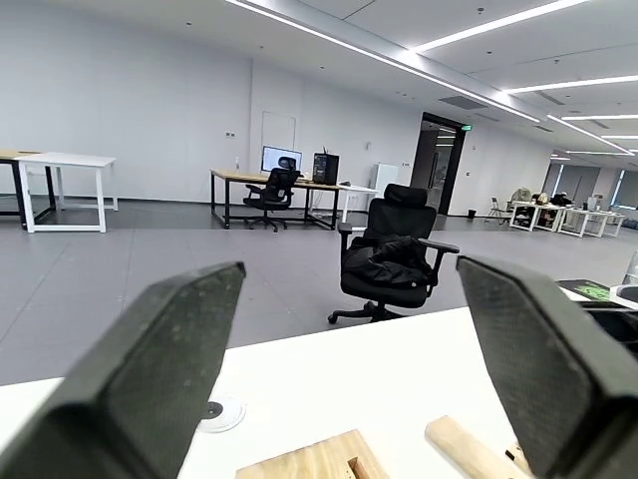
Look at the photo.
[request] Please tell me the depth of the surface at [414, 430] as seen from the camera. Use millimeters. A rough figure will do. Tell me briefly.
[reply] In camera coordinates, the surface at [414, 430] has a depth of 396 millimetres.
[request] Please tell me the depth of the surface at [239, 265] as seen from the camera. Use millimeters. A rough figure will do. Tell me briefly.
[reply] In camera coordinates, the surface at [239, 265] has a depth of 96 millimetres.
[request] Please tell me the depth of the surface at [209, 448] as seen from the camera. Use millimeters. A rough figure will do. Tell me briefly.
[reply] In camera coordinates, the surface at [209, 448] has a depth of 326 millimetres.
